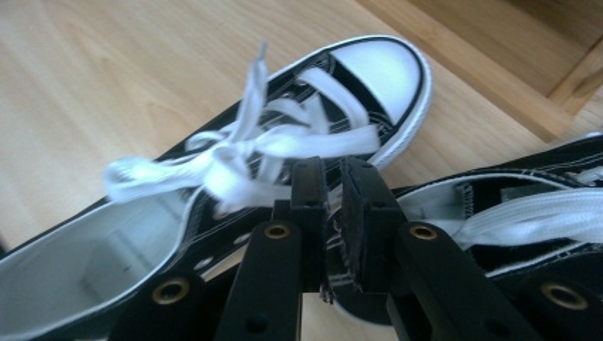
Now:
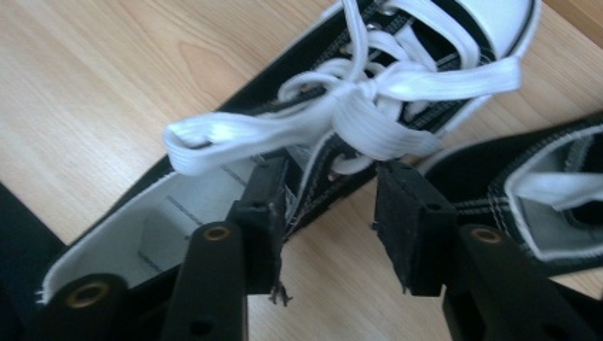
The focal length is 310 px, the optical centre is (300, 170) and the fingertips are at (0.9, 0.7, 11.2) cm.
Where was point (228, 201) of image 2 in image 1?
[166, 236]
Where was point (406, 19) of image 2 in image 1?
[315, 89]
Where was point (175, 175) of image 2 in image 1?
[110, 205]
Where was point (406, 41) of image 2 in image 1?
[310, 107]
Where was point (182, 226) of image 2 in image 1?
[124, 258]
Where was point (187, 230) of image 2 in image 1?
[126, 263]
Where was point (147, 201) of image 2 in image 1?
[92, 231]
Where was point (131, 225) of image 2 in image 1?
[77, 253]
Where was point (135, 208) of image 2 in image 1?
[80, 236]
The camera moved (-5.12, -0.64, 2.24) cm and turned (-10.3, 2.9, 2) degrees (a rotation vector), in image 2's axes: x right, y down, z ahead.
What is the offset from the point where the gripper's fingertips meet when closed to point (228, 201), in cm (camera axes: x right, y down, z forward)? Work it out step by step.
Match in image 1: (166, 236)
Lens distortion: small
Without the rotation = (166, 236) rotated by (10.3, -2.9, -2) degrees = (152, 185)
Parallax in x = 152 - 228 = -76 px
Pixels from centre = 152 - 300 = -148 px
Depth = (focal length * move right - pixels from centre * move ahead) / parallax = (310 * (-5.12) - (-148) * 2.24) / (-76) = (-1587.2 - (-331.52)) / (-76) = -1255.68 / (-76) = 16.5 cm
Right of the camera = (x - centre x) * depth / focal length = (228 - 300) * 16.5 / 310 = -3.8 cm
Down from the camera = (y - centre y) * depth / focal length = (201 - 170) * 16.5 / 310 = 1.6 cm
Offset = (right, down, depth) - fingertips = (-3.8, 1.6, 16.5) - (0.9, 0.7, 11.2) = (-4.7, 0.9, 5.3) cm
Between the fingers? no
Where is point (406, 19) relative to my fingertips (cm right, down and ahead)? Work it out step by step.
Match in image 1: (315, 89)
Lens distortion: small
Without the rotation = (315, 89) rotated by (10.3, -2.9, -2) degrees = (296, 26)
Parallax in x = 296 - 406 = -110 px
Pixels from centre = 296 - 300 = -4 px
Depth = (focal length * move right - pixels from centre * move ahead) / parallax = (310 * (-5.12) - (-4) * 2.24) / (-110) = (-1587.2 - (-8.96)) / (-110) = -1578.24 / (-110) = 14.3 cm
Right of the camera = (x - centre x) * depth / focal length = (406 - 300) * 14.3 / 310 = 4.9 cm
Down from the camera = (y - centre y) * depth / focal length = (19 - 170) * 14.3 / 310 = -7.0 cm
Offset = (right, down, depth) - fingertips = (4.9, -7.0, 14.3) - (0.9, 0.7, 11.2) = (4.0, -7.7, 3.1) cm
Between the fingers? no
